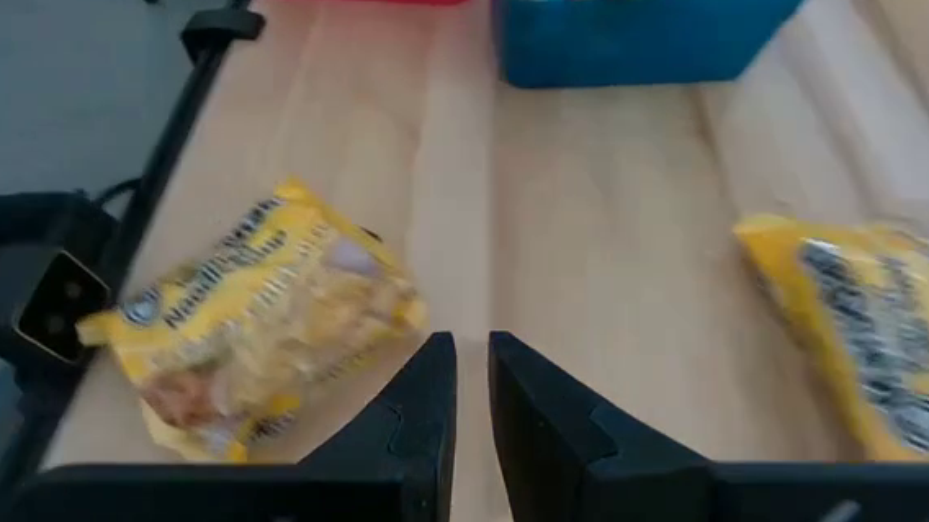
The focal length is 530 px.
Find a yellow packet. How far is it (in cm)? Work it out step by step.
Location: (260, 321)
Edge pixels: (143, 406), (370, 237)
Size in pixels = √((370 − 143)² + (406 − 237)²) = 283 px
Actual size ≈ 12.0 cm
Distance from the camera = focal length × actual size ÷ size in pixels = 530 × 12.0 ÷ 283 = 22.5 cm
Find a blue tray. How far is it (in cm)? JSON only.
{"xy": [686, 36], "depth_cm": 33.1}
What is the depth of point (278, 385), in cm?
21.1
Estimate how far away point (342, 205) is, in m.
0.310
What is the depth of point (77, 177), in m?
1.412
